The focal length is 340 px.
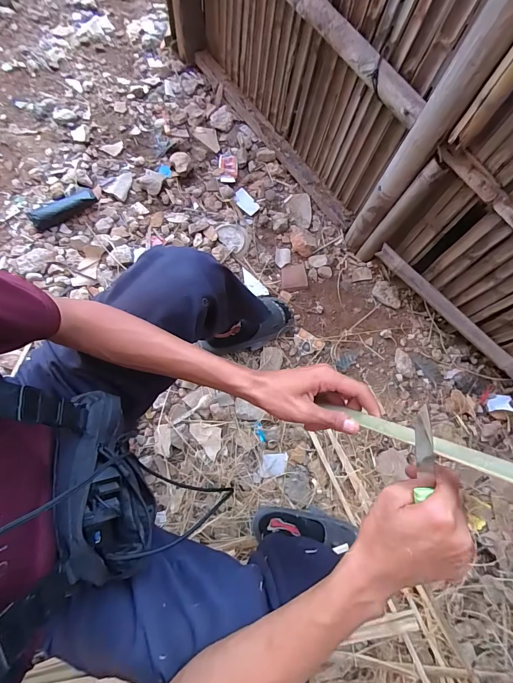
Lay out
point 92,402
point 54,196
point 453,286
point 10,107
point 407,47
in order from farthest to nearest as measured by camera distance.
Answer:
point 10,107 > point 54,196 > point 453,286 > point 407,47 > point 92,402

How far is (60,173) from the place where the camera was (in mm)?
1185

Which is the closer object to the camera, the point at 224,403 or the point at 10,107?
the point at 224,403

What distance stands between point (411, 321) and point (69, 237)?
117.8 centimetres

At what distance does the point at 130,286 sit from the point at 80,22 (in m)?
1.78

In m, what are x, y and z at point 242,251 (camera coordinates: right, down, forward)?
(-0.046, -0.305, 1.148)

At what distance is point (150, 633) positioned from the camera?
408 millimetres

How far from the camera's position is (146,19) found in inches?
59.42

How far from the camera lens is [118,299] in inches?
19.28

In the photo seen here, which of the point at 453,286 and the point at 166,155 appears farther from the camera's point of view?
the point at 166,155

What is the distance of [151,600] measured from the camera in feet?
1.44

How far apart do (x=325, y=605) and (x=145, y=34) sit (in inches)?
81.12

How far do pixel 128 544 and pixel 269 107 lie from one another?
1423mm

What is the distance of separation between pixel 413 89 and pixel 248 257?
61.2cm

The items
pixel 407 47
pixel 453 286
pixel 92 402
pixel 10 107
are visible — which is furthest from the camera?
pixel 10 107

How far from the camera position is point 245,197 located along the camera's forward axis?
123.5 cm

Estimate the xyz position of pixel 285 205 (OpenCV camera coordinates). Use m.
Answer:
(0.107, -0.499, 1.246)

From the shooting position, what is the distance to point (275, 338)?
1.04m

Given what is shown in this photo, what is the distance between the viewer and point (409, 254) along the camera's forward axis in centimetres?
106.5

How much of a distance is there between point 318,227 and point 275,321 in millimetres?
459

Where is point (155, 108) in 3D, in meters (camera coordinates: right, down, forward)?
(-0.394, -0.906, 1.316)

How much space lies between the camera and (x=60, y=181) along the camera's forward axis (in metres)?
1.17

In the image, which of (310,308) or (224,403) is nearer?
(224,403)
